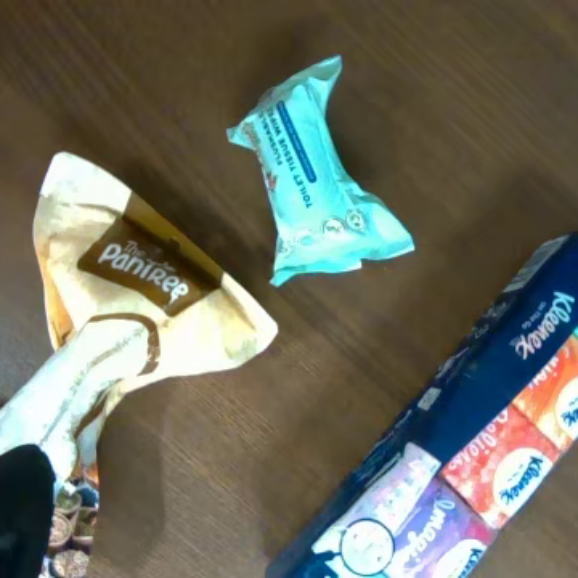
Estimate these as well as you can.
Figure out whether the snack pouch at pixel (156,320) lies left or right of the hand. left
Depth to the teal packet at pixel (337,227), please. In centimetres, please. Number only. 28.4
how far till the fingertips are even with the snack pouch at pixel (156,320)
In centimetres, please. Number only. 16.5
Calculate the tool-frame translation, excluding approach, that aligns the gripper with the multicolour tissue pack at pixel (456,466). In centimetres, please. right 5.8 and down 12.7
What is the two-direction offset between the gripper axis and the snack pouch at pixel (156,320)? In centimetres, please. left 9.7 and down 6.1
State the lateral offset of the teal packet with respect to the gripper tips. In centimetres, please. left 0.3
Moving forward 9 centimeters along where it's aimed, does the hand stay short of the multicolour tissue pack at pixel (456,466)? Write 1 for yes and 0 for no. 1
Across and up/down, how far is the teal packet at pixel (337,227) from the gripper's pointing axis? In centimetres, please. left 0.3 and down 2.2
